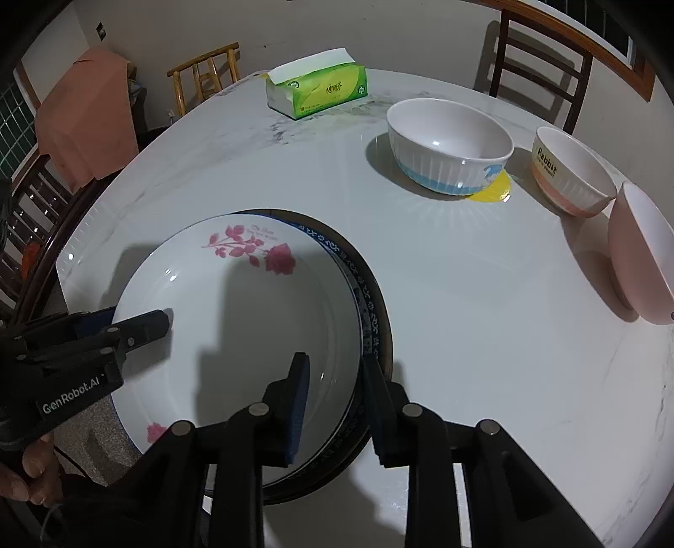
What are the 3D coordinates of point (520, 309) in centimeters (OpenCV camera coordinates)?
(14.1, 1.3, 15.7)

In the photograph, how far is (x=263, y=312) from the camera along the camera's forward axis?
6.56 inches

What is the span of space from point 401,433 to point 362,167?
240mm

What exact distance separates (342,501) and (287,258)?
0.519ft

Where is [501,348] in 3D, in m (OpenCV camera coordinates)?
(0.116, 0.039, 0.148)

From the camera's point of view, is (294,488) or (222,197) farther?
(222,197)

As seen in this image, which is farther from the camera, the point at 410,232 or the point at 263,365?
the point at 410,232

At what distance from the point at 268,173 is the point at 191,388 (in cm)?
22.3

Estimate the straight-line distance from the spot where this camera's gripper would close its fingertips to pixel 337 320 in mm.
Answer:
22

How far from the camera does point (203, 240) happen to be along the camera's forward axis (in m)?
0.17

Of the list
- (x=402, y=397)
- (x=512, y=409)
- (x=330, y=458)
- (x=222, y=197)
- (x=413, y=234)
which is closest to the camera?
(x=402, y=397)

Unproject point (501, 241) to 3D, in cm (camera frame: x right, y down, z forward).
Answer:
(14.4, -4.3, 18.4)

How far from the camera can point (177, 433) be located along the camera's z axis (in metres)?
0.06

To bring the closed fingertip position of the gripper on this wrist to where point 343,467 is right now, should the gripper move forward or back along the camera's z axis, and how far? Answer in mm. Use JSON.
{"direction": "back", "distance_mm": 23}

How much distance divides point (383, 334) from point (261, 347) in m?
0.08

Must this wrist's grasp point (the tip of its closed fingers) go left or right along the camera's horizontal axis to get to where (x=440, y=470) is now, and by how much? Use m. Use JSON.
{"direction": "right", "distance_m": 0.026}

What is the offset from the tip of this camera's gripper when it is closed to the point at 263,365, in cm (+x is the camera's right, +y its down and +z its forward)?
(-4.4, 1.0, 2.5)

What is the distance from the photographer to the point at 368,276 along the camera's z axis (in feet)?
0.48

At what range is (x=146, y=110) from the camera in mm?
1413

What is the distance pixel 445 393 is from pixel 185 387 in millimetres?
174

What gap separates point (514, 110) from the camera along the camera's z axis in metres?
0.30

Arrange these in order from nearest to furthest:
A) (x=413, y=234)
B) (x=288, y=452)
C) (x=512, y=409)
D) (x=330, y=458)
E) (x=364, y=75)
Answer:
(x=288, y=452)
(x=330, y=458)
(x=512, y=409)
(x=413, y=234)
(x=364, y=75)

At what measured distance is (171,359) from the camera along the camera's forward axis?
0.16 m

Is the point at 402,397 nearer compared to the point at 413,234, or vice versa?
the point at 402,397

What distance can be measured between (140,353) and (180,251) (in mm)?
82

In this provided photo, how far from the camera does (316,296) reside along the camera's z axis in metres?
0.15

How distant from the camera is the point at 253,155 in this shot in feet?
0.91
